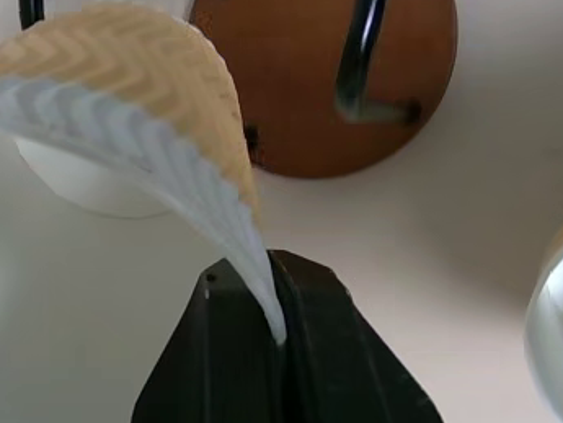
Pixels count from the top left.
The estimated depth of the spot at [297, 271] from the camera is 80 millimetres.
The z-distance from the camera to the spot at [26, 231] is 133 millimetres.
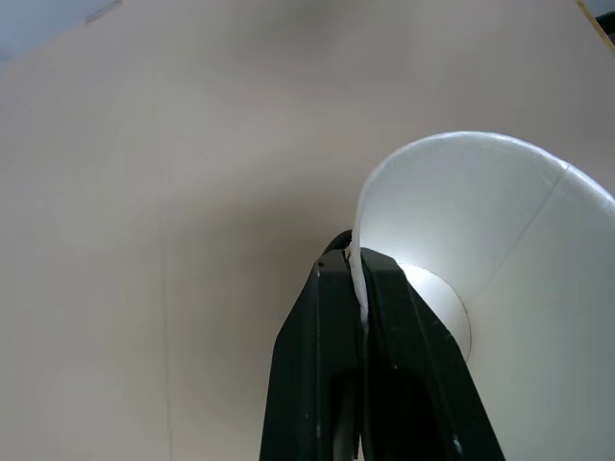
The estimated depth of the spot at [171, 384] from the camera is 327 millimetres.
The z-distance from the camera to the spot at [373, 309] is 66 millimetres.
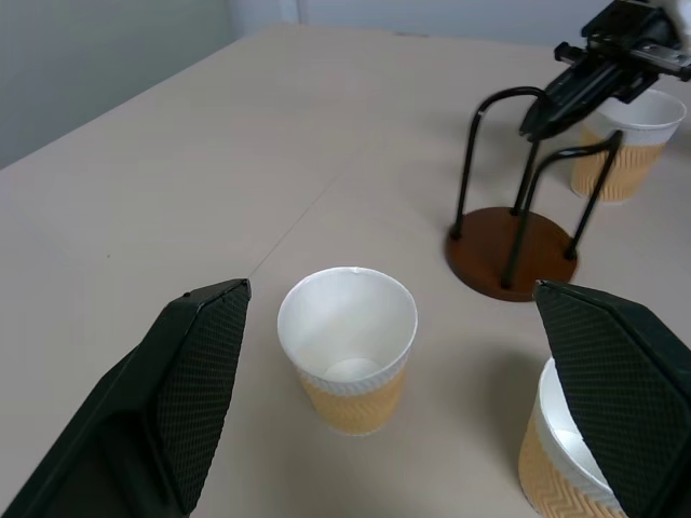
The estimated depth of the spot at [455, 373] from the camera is 277 millimetres.
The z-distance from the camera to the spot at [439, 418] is 259 millimetres.
